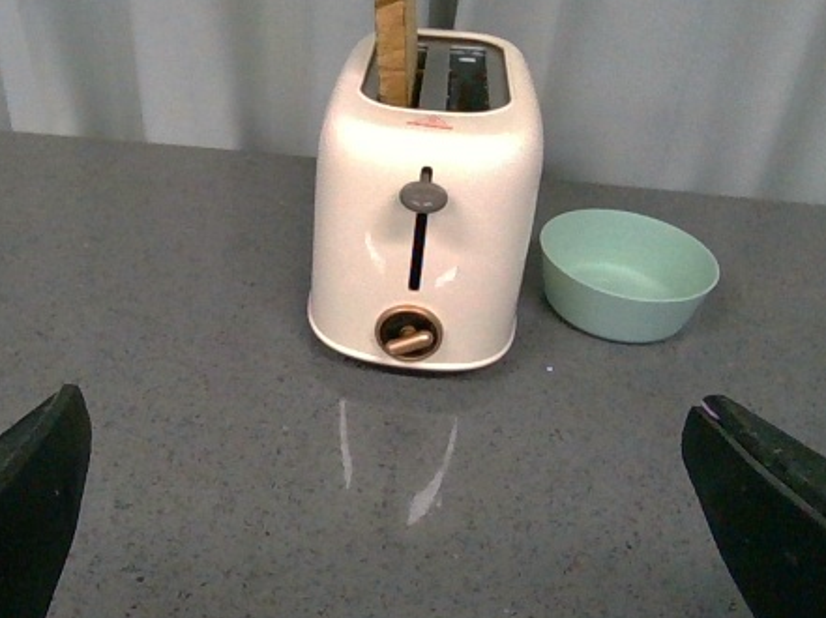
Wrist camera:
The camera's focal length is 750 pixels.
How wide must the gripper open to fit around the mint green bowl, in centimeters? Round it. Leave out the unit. 11
